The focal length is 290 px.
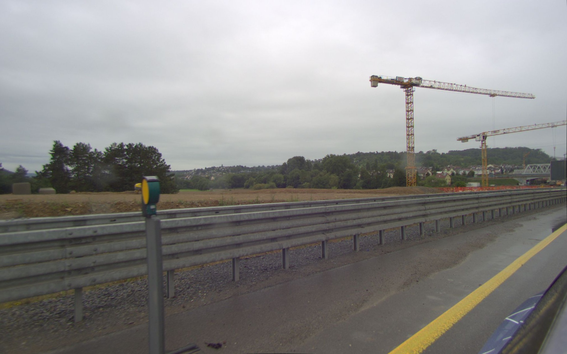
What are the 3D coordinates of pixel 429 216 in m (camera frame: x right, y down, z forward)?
(4.14, 1.15, 8.09)

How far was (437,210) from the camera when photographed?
8379 millimetres

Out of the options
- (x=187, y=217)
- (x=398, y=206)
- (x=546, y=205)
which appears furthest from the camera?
(x=546, y=205)

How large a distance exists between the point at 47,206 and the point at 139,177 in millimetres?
70752

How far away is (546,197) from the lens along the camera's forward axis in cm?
1690

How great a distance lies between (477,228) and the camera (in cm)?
903

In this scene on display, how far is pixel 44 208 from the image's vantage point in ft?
29.9

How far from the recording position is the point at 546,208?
50.2ft

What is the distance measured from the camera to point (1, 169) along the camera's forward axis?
2787 inches

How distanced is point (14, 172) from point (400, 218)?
305ft

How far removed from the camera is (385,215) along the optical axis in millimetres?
6777

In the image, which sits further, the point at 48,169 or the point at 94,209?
the point at 48,169

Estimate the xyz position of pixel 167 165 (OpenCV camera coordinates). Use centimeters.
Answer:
(-2993, -223, 7801)

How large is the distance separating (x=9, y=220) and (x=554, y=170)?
1327 inches

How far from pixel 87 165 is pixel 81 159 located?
2.72m

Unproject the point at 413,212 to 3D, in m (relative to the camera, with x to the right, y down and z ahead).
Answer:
(3.47, 0.98, 7.58)

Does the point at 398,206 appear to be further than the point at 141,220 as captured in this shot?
No

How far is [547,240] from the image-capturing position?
23.5 feet

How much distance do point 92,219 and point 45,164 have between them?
8270 centimetres

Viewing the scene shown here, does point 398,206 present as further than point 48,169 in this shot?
No

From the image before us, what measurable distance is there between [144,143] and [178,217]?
74955 millimetres

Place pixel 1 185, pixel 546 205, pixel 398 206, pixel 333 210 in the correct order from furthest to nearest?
pixel 1 185 > pixel 546 205 > pixel 398 206 > pixel 333 210

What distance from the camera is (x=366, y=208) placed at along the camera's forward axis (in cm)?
643
